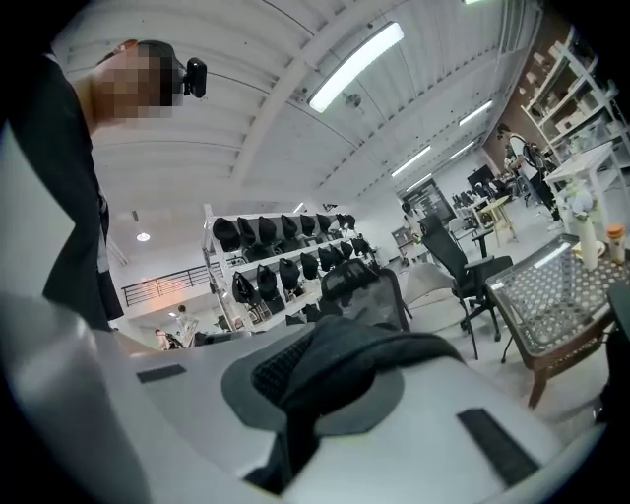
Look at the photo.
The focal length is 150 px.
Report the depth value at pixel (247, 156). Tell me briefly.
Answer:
That's 1.55 m.
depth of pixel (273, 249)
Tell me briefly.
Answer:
That's 1.45 m.
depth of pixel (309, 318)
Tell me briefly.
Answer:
Approximately 1.08 m.
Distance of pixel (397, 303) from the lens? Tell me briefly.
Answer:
Its depth is about 0.74 m.
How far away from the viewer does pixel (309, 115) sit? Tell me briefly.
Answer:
1.53 m or so.
